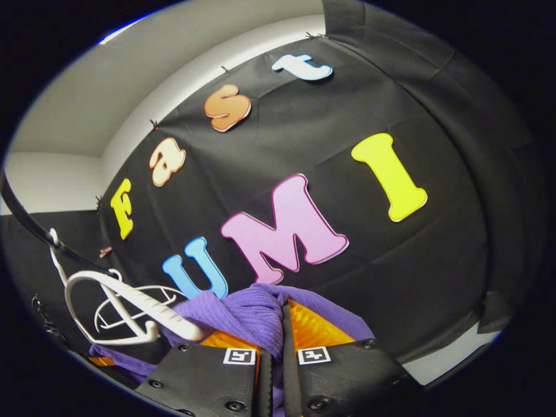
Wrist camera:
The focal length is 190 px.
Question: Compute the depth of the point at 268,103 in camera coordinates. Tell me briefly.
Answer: I'd say 58.7 cm.

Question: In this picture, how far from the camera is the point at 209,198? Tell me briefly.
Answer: Roughly 61.6 cm from the viewpoint.

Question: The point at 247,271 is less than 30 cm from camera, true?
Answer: No.

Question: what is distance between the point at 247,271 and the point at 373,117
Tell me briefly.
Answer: Somewhere around 71.2 cm.

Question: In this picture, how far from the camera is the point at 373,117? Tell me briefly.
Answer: Approximately 48.6 cm.

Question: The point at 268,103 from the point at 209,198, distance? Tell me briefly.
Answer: I get 45.2 cm.

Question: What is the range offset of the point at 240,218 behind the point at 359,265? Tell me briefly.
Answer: It's 10.2 cm deeper.

